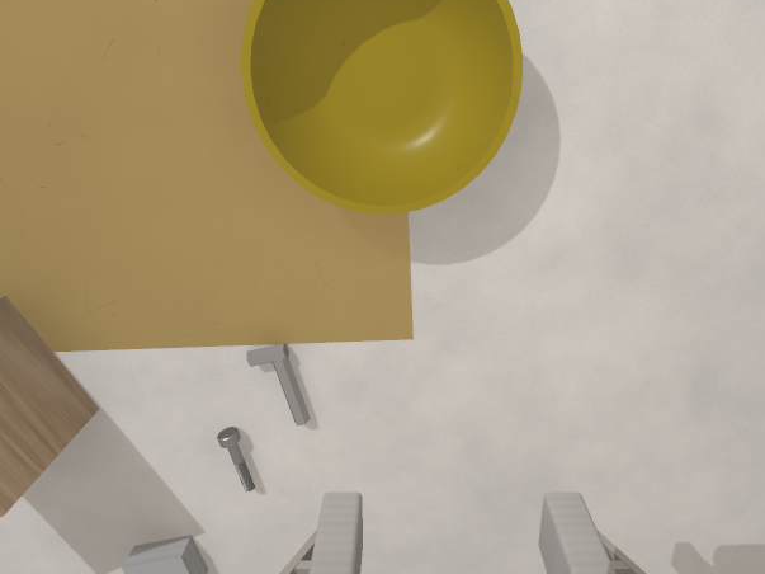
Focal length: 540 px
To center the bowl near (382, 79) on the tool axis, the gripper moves 1.6 cm to the left and 8.0 cm up.
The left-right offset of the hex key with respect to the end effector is 6.0 cm to the left.
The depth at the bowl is 19.5 cm.
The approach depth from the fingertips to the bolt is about 12.4 cm.
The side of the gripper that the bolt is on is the left.
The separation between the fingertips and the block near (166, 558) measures 22.4 cm.
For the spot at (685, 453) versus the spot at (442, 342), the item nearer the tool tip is the spot at (442, 342).
